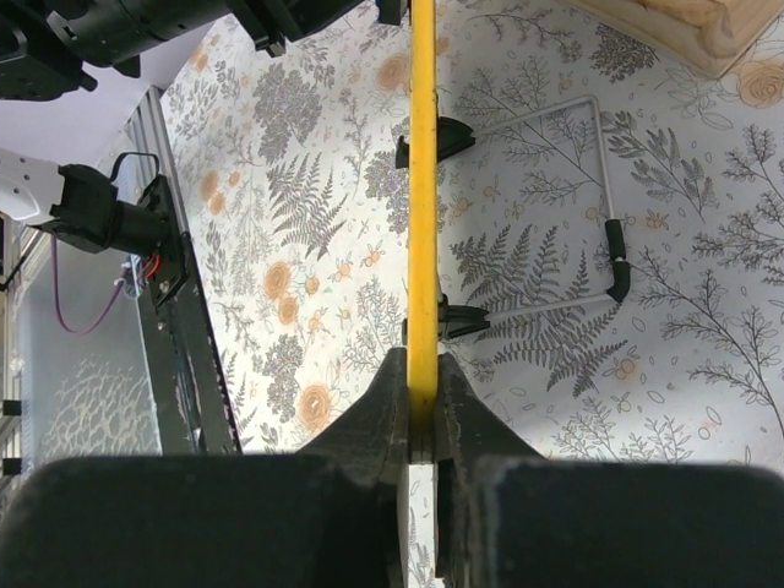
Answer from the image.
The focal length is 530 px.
Along the gripper's pointing direction, the yellow strip at [423, 184] lies ahead of the fingertips by 12mm.
